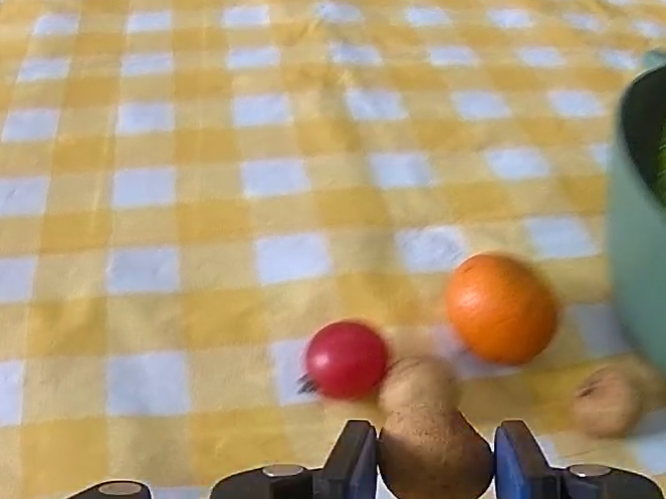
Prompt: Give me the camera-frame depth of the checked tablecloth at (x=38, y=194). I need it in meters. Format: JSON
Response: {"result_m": 0.311}

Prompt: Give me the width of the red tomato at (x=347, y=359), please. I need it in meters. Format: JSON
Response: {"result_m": 0.031}

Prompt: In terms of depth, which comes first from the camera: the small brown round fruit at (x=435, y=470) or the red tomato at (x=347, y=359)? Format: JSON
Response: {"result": "small brown round fruit"}

